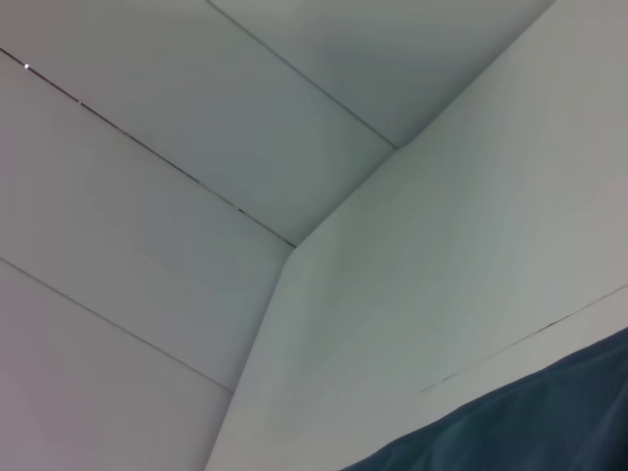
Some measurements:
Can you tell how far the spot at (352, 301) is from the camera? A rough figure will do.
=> 832 millimetres
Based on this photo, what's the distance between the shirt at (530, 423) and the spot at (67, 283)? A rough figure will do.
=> 828 millimetres
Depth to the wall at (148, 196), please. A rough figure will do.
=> 1154 millimetres
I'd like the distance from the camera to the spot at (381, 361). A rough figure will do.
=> 655 millimetres
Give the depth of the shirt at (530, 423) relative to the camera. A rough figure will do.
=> 386 millimetres
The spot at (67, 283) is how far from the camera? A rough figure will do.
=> 998 millimetres
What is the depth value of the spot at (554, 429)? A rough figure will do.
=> 366 millimetres
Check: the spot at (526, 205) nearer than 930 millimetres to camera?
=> Yes
